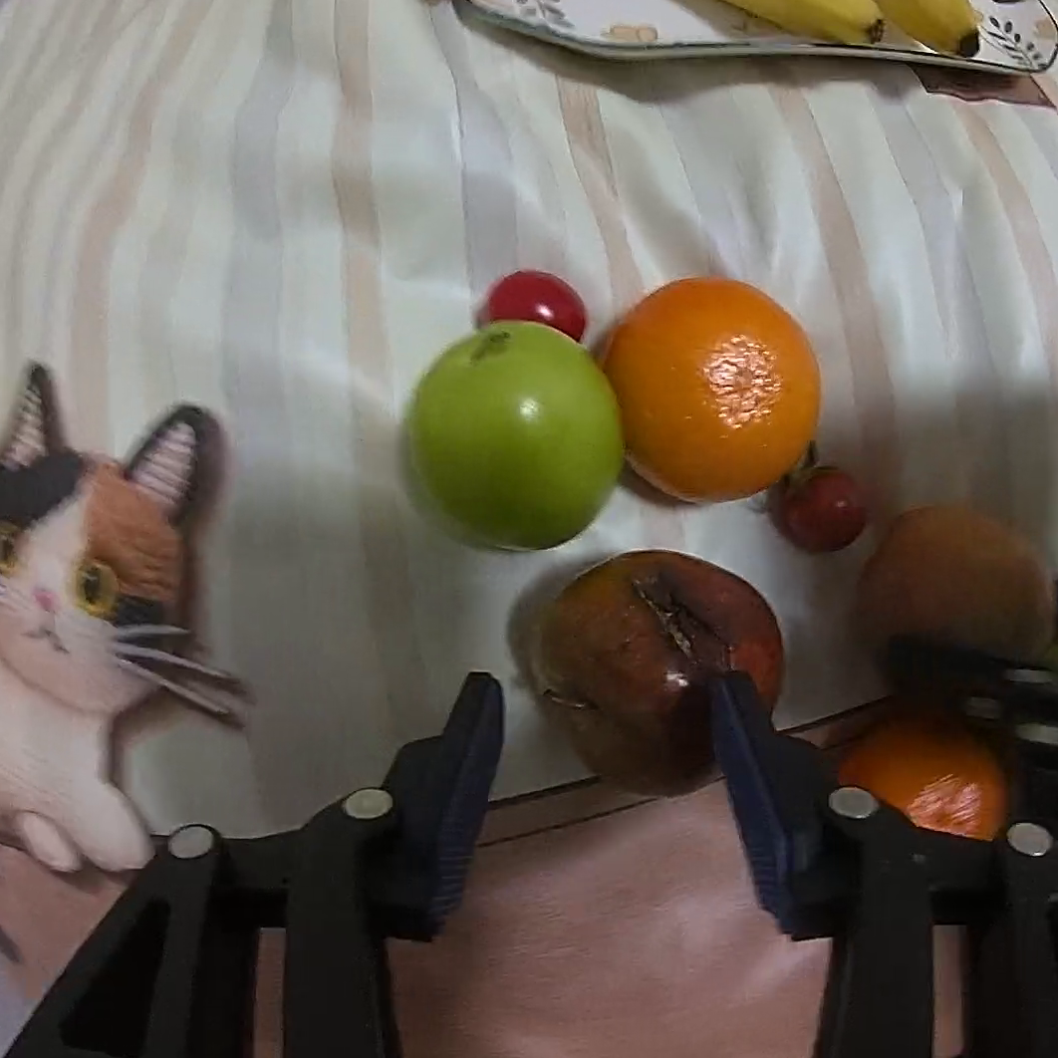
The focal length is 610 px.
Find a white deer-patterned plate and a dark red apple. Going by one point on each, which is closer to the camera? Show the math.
White deer-patterned plate: at (608, 14), depth ≈ 15.5 cm
Dark red apple: at (630, 644), depth ≈ 12.3 cm
Compare the depths: 12.3 < 15.5
Closer: dark red apple
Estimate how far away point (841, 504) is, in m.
0.16
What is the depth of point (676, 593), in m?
0.13
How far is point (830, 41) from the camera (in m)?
0.16
